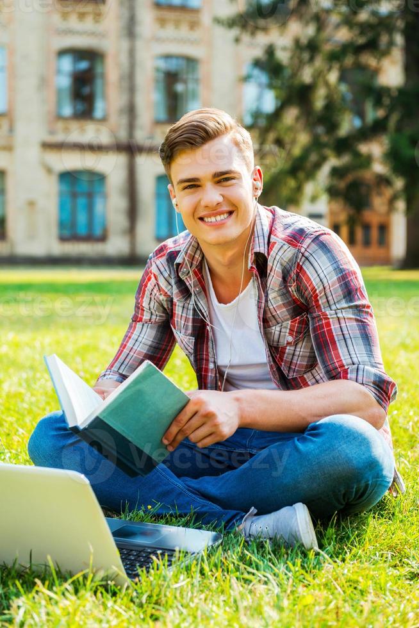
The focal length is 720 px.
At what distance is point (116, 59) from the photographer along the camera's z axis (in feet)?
66.1

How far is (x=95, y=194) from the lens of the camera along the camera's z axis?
20.5 metres

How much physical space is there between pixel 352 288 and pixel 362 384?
0.29 metres

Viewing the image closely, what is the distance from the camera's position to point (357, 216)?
47.0ft

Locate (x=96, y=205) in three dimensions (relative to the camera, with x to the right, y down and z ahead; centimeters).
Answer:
(-320, -307, 2052)

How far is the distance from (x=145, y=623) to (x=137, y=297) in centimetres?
137

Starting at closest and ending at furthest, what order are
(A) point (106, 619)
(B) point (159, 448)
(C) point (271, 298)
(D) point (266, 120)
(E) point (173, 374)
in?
(A) point (106, 619)
(B) point (159, 448)
(C) point (271, 298)
(E) point (173, 374)
(D) point (266, 120)

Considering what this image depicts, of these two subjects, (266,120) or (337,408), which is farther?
(266,120)

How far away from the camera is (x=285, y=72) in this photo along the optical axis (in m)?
15.0

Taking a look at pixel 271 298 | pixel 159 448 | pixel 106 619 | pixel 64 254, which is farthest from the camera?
pixel 64 254

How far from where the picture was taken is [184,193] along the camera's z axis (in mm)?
2402

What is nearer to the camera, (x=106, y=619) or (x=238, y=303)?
(x=106, y=619)

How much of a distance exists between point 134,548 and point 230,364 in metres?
0.77

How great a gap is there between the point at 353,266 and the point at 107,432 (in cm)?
93

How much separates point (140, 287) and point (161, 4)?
19.5 m

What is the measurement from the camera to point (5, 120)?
2000 cm

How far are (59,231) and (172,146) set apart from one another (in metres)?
18.5

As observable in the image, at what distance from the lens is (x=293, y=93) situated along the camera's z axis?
14.7 metres

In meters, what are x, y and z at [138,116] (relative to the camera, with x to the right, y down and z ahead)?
(-2.01, -5.60, 20.58)

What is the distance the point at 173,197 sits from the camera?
2.48 m

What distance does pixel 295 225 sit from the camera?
236cm

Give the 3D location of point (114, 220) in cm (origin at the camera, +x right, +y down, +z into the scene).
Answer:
(-268, -265, 2044)

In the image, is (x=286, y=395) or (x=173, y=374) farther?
(x=173, y=374)
